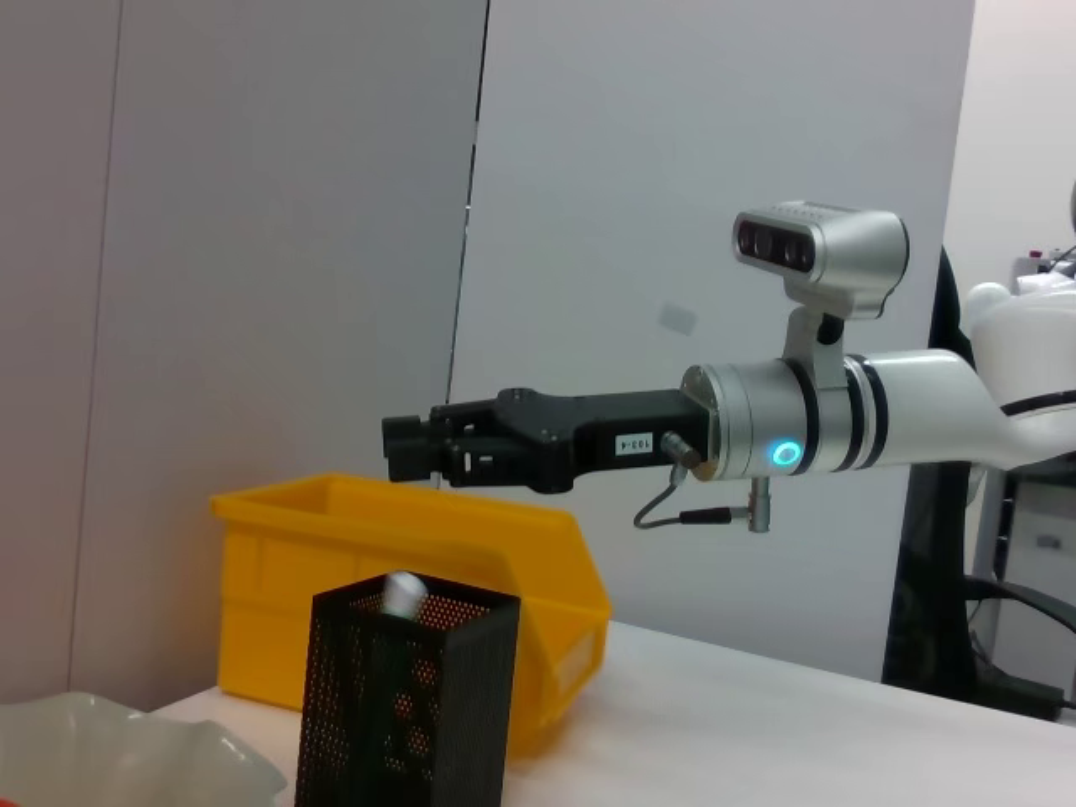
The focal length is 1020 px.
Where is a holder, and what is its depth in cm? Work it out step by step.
Position in the image: (406, 708)
Edge pixels: (304, 685), (510, 703)
Apparent size = sqrt((510 - 304)**2 + (703 - 685)**2) = 207 px
Actual size ~ 9.6 cm
Depth = focal length * actual size / apparent size = 1020 * 9.6 / 207 = 47.3 cm
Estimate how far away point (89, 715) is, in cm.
44.4
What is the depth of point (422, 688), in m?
0.435
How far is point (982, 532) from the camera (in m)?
2.368
